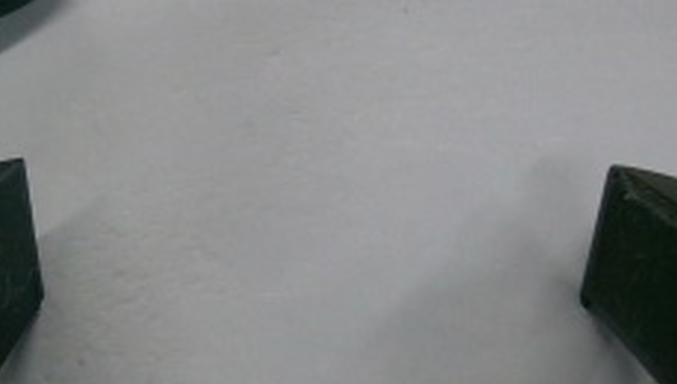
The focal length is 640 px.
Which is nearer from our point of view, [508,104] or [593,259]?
[593,259]

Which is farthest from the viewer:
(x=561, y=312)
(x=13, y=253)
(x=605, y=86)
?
(x=605, y=86)

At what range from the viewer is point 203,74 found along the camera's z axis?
117 millimetres

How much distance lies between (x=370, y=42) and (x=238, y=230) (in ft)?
0.152

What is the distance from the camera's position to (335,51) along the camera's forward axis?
0.123m

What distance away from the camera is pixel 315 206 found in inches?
4.23

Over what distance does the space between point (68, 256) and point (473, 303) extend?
0.065m

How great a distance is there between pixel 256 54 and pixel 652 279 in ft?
0.249

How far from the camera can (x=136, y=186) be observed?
105mm

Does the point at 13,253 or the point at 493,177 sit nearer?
the point at 13,253

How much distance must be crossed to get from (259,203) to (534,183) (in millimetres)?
48

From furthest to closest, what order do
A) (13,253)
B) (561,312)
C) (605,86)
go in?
(605,86)
(561,312)
(13,253)

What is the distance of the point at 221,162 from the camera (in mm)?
109

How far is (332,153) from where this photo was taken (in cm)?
11.2

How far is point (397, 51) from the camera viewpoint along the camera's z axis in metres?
0.124

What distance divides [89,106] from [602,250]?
0.086 meters

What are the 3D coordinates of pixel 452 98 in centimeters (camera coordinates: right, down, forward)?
(2.1, -1.7, 12.1)

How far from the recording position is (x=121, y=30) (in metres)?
0.119

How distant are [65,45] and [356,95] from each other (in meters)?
0.055

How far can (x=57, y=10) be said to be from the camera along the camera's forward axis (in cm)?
11.9

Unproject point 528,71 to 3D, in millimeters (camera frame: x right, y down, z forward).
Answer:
(36, -23, 126)

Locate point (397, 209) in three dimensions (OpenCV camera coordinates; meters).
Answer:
(0.010, 0.003, 0.109)

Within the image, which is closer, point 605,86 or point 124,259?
point 124,259
